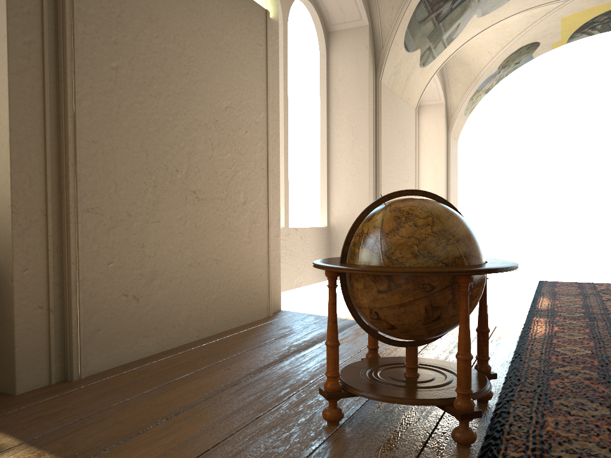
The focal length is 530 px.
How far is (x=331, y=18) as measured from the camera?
1087cm

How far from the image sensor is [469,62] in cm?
1683

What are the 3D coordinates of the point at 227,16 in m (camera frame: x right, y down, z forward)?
(-0.89, -2.54, 6.03)

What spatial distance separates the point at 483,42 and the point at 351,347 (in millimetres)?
13882

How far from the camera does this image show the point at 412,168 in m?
13.7

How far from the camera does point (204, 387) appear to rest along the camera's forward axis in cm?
397

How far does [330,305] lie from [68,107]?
260cm

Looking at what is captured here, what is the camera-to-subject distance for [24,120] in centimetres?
386

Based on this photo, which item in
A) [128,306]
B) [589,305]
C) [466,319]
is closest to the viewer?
[466,319]

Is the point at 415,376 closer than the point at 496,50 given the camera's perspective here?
Yes

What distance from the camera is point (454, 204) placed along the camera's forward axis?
19208 millimetres

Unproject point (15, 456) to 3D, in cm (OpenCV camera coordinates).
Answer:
(-154, 115, 281)

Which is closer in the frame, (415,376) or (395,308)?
(395,308)

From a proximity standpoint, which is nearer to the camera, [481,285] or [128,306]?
[481,285]

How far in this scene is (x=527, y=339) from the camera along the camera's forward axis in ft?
17.7

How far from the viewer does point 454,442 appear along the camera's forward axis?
2957mm

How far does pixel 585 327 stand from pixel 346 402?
3773 millimetres

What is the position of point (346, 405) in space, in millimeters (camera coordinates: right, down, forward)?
(276, 1121, 3578)

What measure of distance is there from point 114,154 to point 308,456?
119 inches

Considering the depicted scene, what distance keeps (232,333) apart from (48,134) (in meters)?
2.86

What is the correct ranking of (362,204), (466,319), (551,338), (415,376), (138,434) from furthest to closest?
1. (362,204)
2. (551,338)
3. (415,376)
4. (138,434)
5. (466,319)

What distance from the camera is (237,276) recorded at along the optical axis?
6274 millimetres

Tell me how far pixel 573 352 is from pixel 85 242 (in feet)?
14.4
